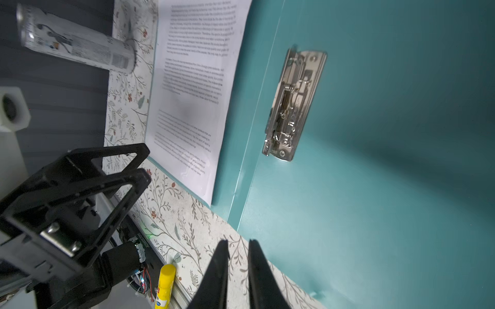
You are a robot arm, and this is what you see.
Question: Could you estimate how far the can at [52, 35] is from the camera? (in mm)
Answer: 256 mm, roughly.

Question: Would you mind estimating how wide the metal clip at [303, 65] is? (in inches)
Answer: roughly 1.4 in

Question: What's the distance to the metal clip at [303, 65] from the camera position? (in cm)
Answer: I'd say 16.3 cm.

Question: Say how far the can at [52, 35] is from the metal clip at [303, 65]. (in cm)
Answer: ~35.9 cm

